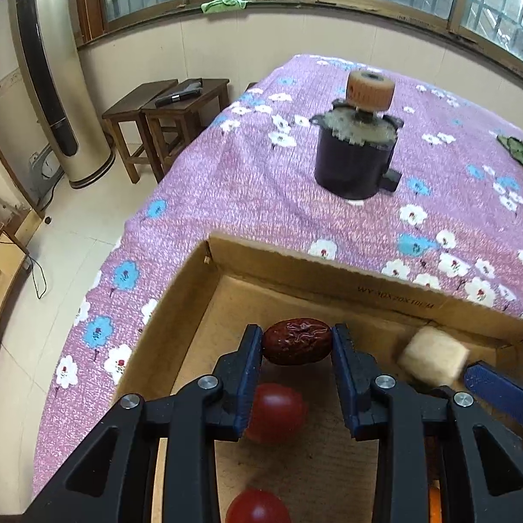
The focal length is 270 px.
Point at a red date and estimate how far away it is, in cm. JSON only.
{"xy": [292, 341], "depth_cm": 11.1}
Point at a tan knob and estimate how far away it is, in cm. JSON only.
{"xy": [369, 91], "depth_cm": 14.3}
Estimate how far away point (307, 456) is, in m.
0.10
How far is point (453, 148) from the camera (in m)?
0.27
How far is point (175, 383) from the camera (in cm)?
12.1
